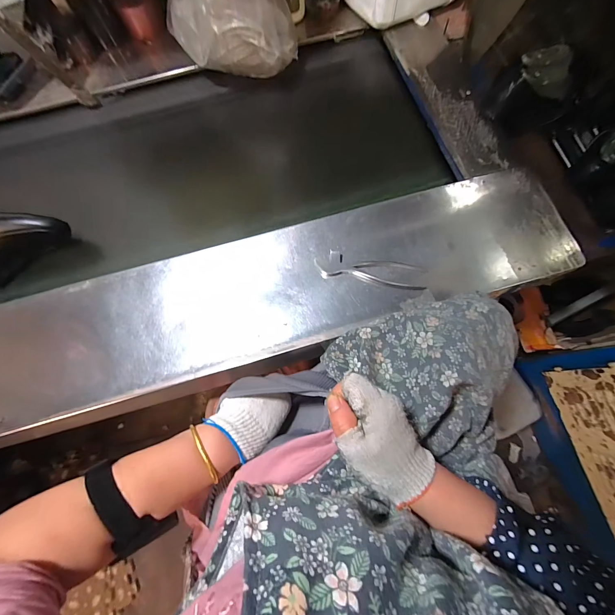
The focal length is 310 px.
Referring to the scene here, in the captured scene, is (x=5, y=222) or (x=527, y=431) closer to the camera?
(x=5, y=222)

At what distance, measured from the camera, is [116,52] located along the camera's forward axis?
78.5 centimetres

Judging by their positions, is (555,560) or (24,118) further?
(24,118)

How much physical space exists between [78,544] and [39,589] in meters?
0.04

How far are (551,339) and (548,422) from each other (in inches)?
13.16

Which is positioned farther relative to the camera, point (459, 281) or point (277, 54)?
point (277, 54)

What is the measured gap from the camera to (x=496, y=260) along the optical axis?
1.771 ft

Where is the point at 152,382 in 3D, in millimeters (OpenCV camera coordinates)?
(-253, 123, 502)

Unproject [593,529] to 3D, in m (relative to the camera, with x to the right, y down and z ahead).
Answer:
(0.930, 0.723, 0.973)

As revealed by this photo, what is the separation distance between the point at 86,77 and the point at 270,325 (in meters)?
0.80

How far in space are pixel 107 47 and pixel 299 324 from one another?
0.87m

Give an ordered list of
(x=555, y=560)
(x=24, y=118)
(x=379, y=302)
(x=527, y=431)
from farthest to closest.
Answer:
(x=527, y=431) > (x=24, y=118) > (x=379, y=302) > (x=555, y=560)

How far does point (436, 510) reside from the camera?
0.937ft

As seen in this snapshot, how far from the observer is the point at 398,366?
1.357ft

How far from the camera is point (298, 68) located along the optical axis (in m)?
0.73

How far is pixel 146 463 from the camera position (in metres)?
0.30

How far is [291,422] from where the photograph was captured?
0.43 m

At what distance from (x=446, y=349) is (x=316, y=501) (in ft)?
0.80

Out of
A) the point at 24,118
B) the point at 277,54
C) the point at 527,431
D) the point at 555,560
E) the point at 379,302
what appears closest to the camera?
the point at 555,560

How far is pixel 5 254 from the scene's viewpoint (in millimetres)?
579

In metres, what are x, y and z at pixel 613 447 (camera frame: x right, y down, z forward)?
(0.822, 0.377, 0.804)

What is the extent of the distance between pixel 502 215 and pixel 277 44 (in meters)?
0.55

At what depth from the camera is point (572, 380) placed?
884 millimetres
